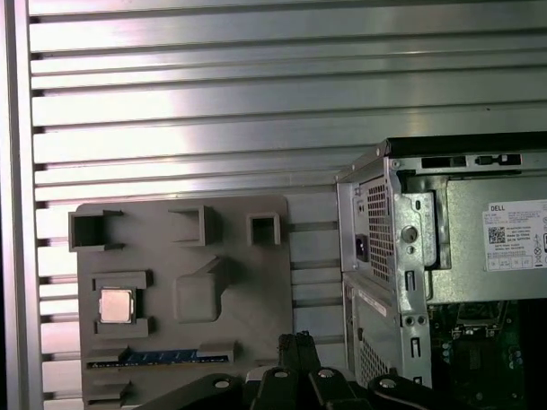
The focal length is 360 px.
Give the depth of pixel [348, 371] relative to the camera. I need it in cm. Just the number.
35
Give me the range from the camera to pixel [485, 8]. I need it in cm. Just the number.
39
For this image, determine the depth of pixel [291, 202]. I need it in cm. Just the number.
38
